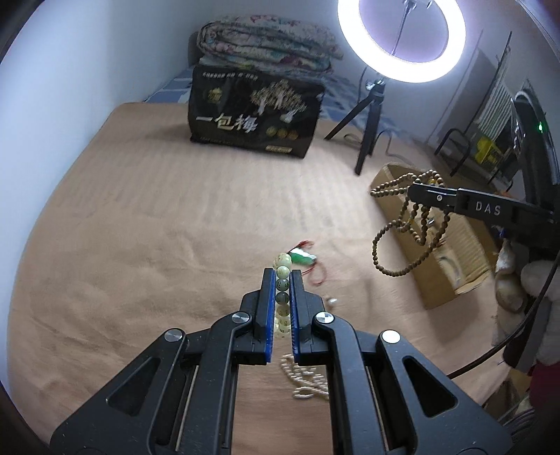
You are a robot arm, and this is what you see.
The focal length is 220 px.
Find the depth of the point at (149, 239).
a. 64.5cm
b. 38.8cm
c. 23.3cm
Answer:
c
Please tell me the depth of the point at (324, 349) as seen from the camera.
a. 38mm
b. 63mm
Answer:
b
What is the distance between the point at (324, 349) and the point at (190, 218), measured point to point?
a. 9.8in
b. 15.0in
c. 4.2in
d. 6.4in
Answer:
a
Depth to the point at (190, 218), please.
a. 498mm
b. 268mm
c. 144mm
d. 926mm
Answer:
b
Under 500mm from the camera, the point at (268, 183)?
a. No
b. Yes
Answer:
b
